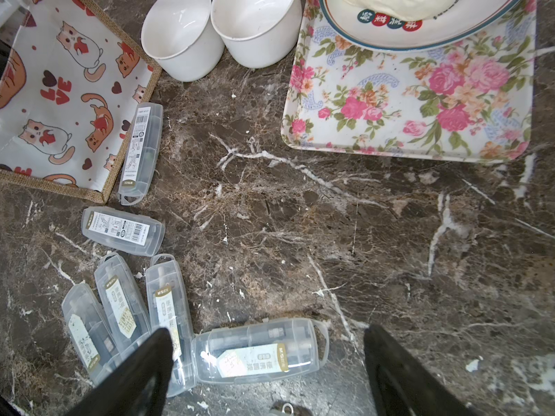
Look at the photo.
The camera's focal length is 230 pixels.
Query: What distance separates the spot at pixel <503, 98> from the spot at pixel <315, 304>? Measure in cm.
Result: 24.6
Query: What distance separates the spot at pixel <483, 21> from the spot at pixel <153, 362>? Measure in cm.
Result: 33.2
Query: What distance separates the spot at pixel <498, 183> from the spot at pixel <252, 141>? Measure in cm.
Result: 24.1
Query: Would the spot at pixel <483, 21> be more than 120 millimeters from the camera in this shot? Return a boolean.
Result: true
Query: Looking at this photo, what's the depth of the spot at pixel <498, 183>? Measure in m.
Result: 0.210
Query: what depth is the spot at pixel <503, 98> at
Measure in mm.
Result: 219
